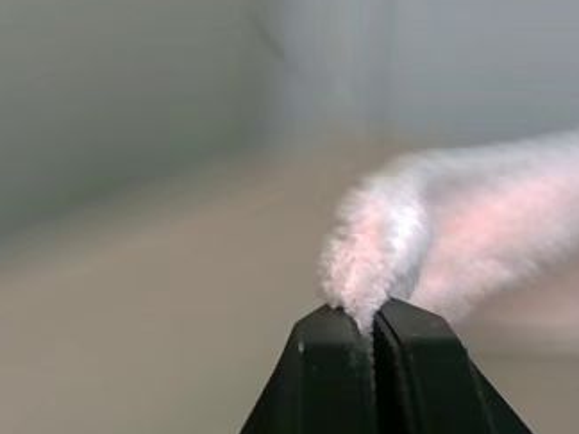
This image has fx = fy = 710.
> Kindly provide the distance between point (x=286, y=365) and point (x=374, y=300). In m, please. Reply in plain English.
From point (x=286, y=365) to point (x=374, y=300) it is 0.020 meters.
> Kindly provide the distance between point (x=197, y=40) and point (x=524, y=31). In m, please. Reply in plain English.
From point (x=197, y=40) to point (x=524, y=31) it is 0.399 meters.
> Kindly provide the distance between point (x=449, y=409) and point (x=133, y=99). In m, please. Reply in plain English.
From point (x=449, y=409) to point (x=133, y=99) it is 0.817 meters.
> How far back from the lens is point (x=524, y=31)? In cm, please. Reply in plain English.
Point (x=524, y=31) appears at a camera distance of 86.7 centimeters.
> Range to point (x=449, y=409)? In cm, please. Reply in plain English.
Point (x=449, y=409) is at a depth of 6.8 centimeters.
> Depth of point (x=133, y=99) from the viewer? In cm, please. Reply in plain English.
Point (x=133, y=99) has a depth from the camera of 84.4 centimeters.
